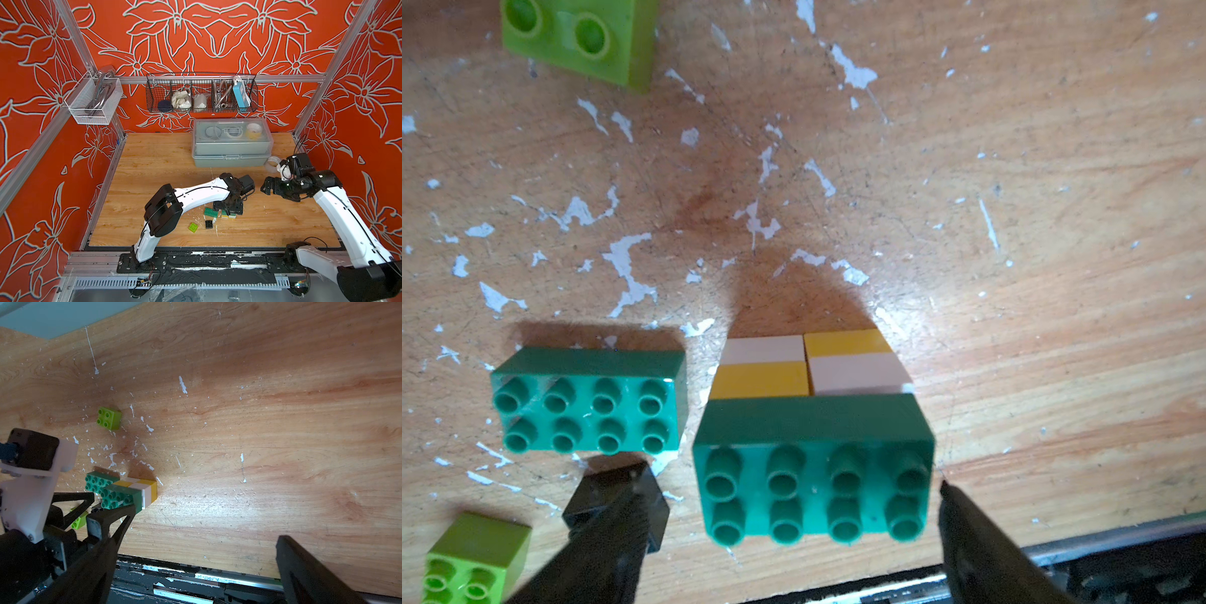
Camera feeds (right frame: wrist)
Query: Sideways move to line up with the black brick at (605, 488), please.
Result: 8.0 centimeters left, more or less.
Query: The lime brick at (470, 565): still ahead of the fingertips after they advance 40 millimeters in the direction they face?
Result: no
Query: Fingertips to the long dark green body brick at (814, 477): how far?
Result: Approximately 1.0 centimeters.
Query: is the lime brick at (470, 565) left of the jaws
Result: yes
